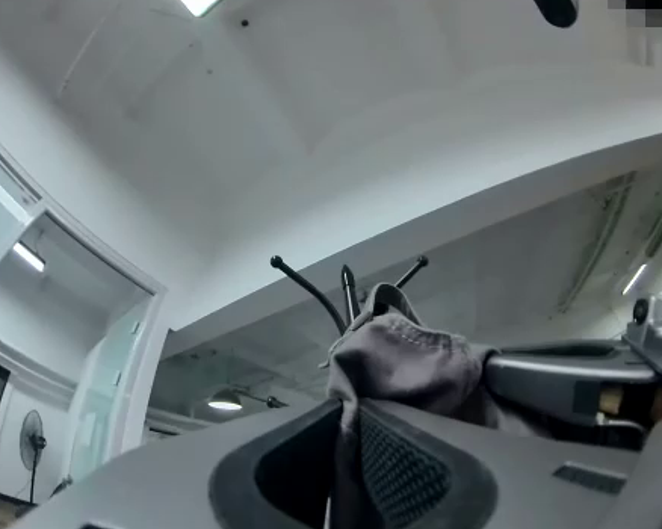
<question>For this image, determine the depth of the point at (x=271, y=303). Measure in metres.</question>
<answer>~1.17 m</answer>
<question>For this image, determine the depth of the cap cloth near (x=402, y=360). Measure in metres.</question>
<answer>~0.11 m</answer>
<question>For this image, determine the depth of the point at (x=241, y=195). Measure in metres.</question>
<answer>~2.18 m</answer>
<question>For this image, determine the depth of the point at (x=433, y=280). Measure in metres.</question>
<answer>~2.82 m</answer>
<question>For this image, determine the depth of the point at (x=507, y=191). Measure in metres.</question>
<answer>~0.80 m</answer>
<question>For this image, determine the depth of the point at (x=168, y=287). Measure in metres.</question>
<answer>~1.41 m</answer>
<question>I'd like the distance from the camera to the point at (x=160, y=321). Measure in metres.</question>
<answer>~1.26 m</answer>
